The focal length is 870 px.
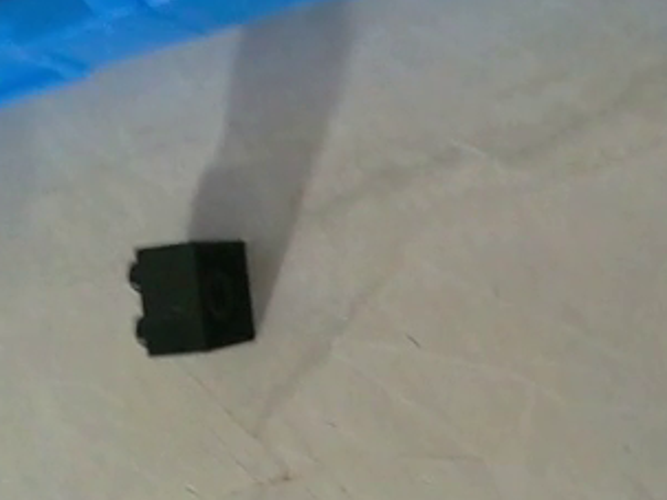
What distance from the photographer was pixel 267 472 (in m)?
0.268

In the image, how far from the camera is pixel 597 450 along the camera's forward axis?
9.11 inches

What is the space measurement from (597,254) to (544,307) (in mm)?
20

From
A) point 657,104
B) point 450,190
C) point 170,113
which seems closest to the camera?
point 657,104

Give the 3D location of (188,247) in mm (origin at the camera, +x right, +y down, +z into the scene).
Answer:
(-40, 0, 242)

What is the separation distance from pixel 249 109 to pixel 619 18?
0.360 feet

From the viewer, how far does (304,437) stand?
0.263 meters

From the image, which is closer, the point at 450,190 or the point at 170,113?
the point at 450,190

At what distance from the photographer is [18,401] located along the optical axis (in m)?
0.304

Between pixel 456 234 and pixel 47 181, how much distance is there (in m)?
0.142

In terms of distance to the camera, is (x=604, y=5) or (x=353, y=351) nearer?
(x=604, y=5)

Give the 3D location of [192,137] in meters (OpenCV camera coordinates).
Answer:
(-0.044, -0.035, 0.277)

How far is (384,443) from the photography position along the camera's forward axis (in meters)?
0.254

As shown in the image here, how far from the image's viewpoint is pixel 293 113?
26.4cm

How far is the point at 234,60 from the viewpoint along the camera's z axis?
0.271 m

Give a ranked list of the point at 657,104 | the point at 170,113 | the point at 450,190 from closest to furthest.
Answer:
the point at 657,104 < the point at 450,190 < the point at 170,113

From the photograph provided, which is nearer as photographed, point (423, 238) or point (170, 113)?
point (423, 238)

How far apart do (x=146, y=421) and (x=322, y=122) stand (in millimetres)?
113

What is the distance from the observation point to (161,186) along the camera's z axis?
28.1 centimetres

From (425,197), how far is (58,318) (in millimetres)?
134

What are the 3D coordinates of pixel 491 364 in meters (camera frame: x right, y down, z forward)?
(0.045, 0.033, 0.242)

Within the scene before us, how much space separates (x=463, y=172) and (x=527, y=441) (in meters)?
0.078

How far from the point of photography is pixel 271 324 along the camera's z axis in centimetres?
26.7
